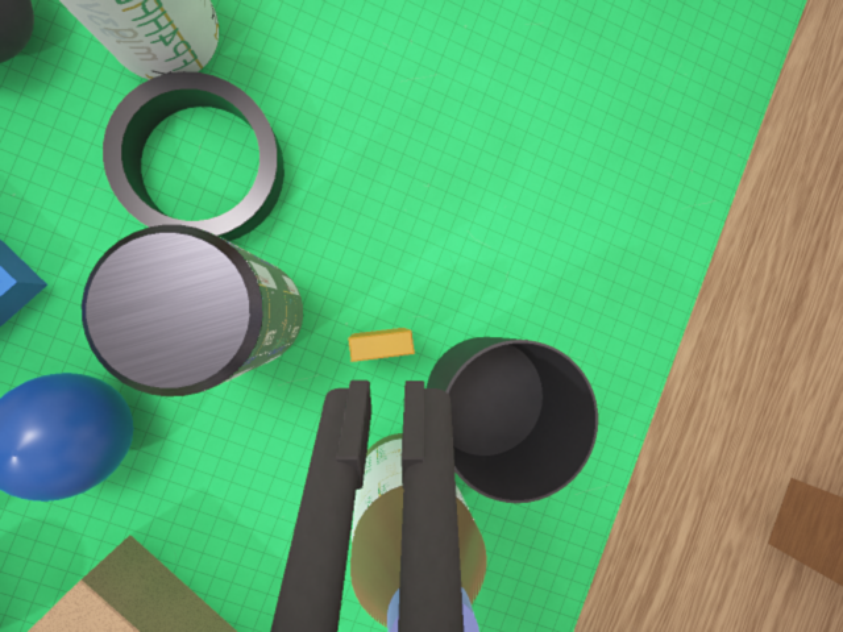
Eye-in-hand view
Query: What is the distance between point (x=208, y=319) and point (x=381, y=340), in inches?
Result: 3.6
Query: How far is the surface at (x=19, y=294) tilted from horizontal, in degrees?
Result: 90
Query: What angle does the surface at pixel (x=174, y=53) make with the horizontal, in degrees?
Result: 90
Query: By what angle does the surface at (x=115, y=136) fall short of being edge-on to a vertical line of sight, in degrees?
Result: 89
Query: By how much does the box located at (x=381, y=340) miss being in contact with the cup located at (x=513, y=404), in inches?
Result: 0.8
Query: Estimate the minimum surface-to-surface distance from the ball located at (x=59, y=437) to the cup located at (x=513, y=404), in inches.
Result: 6.6
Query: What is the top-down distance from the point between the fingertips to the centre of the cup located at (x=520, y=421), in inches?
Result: 3.0
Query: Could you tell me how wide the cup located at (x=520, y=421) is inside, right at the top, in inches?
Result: 3.1
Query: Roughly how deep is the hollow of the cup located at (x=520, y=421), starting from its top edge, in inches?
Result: 2.8
